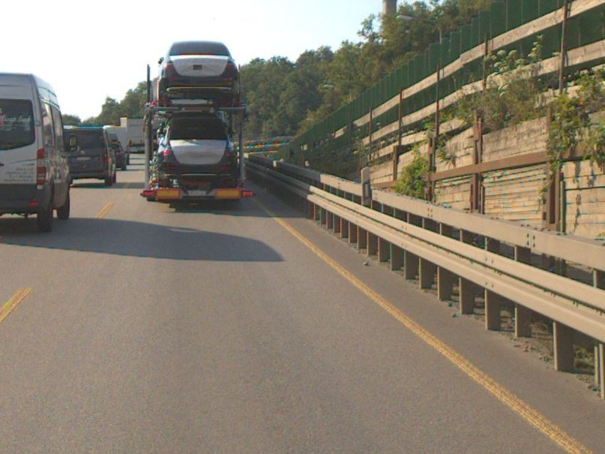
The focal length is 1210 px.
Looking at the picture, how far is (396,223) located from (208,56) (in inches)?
489

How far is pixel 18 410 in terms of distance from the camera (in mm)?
7028

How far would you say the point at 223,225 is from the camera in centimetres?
2280

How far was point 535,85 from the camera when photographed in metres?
13.1

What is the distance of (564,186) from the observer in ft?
38.3

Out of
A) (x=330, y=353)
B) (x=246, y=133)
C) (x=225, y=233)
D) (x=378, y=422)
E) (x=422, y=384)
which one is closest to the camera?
(x=378, y=422)

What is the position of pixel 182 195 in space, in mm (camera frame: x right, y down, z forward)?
(-2682, -661, 26943)

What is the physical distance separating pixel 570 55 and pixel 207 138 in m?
15.8

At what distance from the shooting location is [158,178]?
27.0m

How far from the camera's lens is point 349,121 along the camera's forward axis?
30.9 m

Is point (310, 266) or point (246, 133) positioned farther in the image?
point (246, 133)

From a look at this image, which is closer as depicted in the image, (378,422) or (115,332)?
(378,422)

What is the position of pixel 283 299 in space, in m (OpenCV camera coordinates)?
(-0.21, 0.71, 12.55)

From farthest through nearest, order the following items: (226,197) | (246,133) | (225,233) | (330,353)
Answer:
(246,133), (226,197), (225,233), (330,353)

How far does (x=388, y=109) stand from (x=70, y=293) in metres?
12.7

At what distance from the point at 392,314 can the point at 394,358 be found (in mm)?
2386

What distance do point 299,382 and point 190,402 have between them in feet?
3.40

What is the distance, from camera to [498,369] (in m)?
8.86

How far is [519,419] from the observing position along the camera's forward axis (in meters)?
7.34

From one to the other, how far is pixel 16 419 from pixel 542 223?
5100 mm

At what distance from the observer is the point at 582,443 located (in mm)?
6689

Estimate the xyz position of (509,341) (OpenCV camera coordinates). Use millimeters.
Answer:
(1675, 885, 10079)
